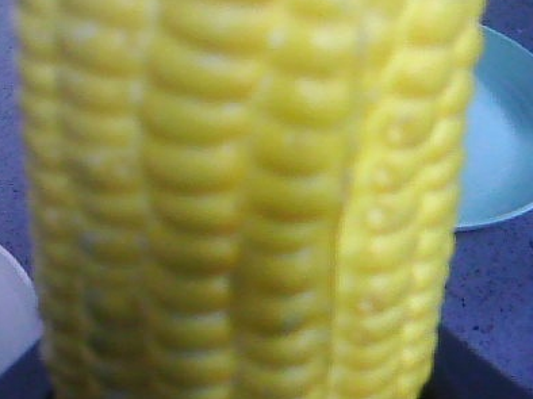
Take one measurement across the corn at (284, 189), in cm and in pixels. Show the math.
Actual span ≈ 4.8 cm
Edges: (30, 189), (456, 189)
Span in the image = 456 - 30 = 426 px
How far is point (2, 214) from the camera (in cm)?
38.7
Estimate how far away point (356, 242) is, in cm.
6.9
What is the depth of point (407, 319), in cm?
7.7
